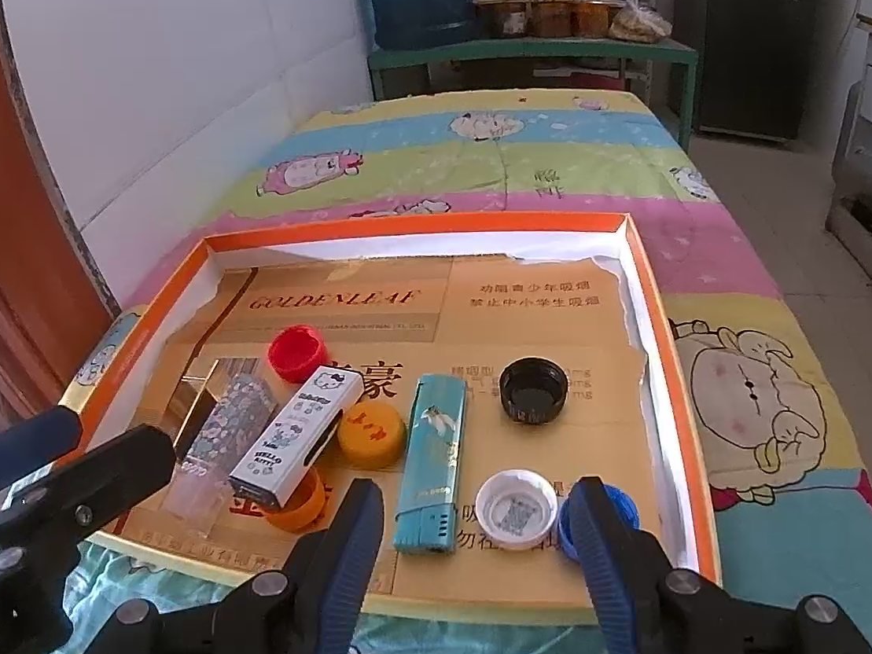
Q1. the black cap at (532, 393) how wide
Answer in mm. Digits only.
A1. 30

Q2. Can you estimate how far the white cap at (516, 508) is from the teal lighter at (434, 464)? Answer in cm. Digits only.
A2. 3.7

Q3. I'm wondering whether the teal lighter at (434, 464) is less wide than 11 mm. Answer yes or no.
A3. no

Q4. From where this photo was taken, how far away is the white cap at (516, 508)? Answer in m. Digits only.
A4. 0.178

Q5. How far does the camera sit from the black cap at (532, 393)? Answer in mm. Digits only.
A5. 213

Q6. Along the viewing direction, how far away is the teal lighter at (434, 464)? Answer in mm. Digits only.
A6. 188

